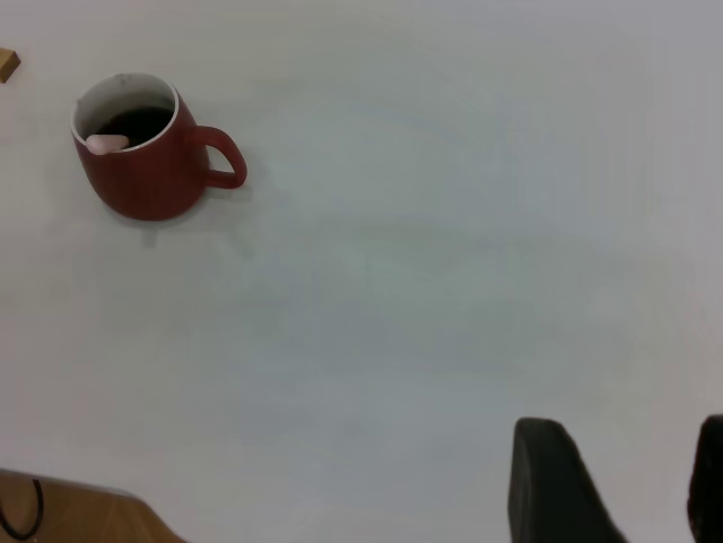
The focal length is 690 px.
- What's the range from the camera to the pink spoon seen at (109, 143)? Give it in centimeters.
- approximately 51.8 centimeters
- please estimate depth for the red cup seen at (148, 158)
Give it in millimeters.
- approximately 514 millimeters
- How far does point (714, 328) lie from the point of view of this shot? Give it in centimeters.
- approximately 53.0 centimeters
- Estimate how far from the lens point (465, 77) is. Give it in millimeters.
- approximately 658 millimeters
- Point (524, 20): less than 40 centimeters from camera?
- no
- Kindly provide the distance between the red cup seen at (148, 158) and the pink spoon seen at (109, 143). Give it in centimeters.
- approximately 3.3 centimeters
